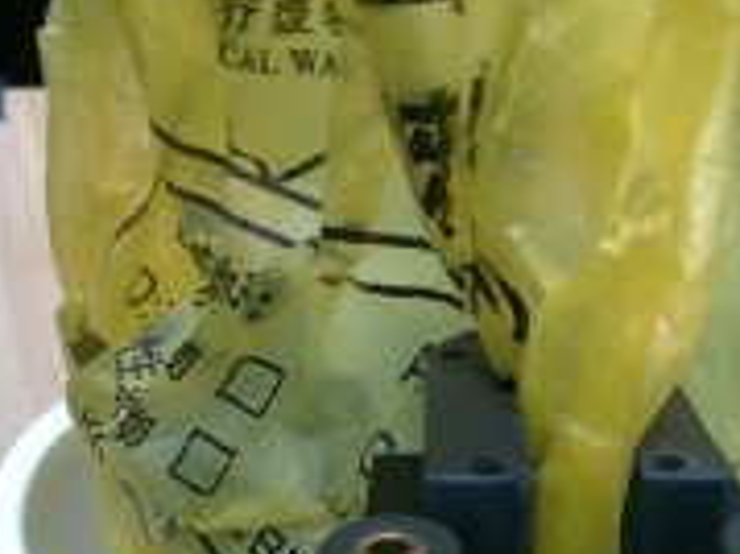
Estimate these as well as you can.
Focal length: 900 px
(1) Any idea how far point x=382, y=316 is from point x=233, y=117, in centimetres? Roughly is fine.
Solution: About 3cm.
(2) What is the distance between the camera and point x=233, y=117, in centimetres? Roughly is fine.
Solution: About 12cm.
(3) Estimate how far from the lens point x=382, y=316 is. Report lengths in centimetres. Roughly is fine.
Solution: 11cm or so.
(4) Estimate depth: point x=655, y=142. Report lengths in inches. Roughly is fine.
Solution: I'd estimate 3in.
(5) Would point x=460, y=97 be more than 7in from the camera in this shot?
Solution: no
